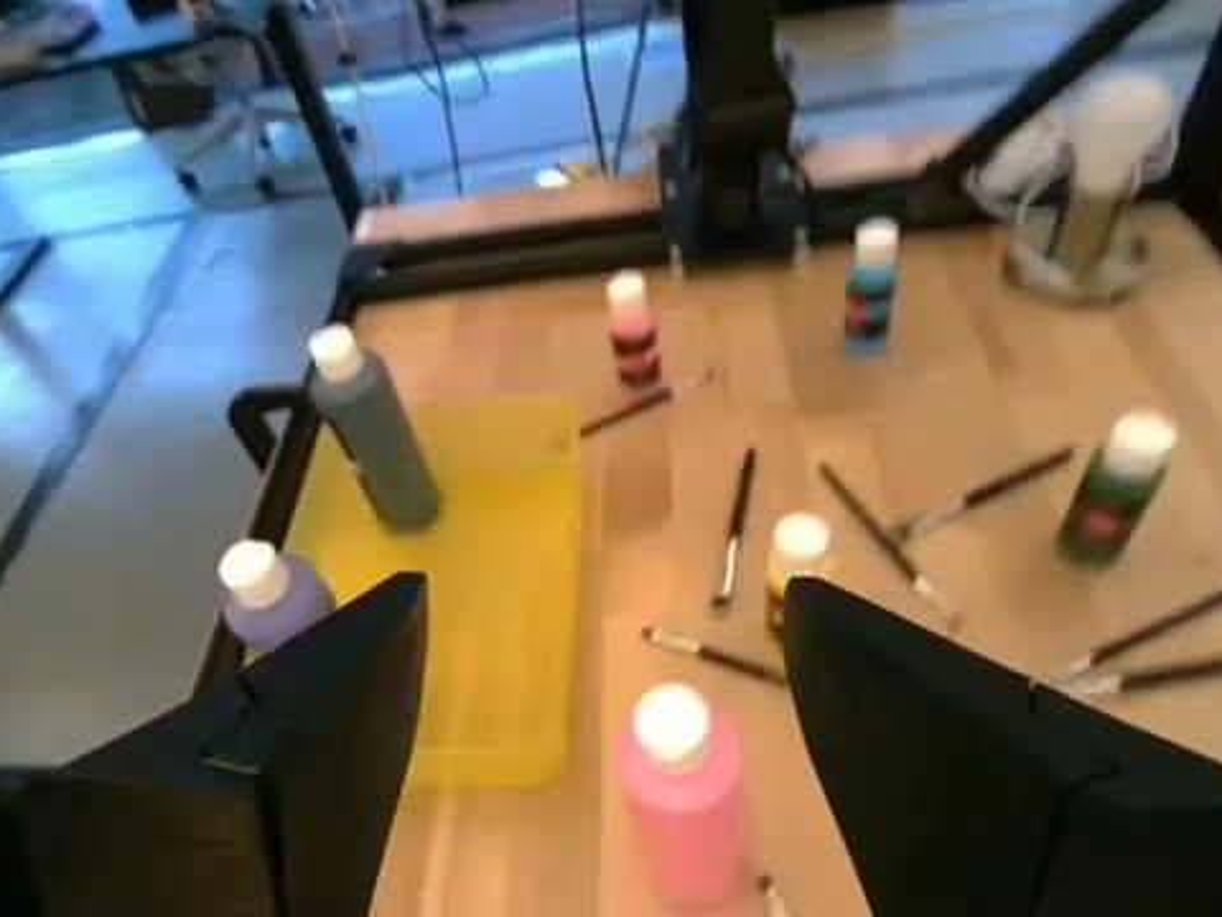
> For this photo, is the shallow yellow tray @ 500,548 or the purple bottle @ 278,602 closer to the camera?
The purple bottle
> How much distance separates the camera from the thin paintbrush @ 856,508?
53.5 centimeters
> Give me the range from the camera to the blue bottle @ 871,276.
57.4 centimeters
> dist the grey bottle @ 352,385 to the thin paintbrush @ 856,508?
33.1 centimeters
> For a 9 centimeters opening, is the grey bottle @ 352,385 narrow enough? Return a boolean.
True
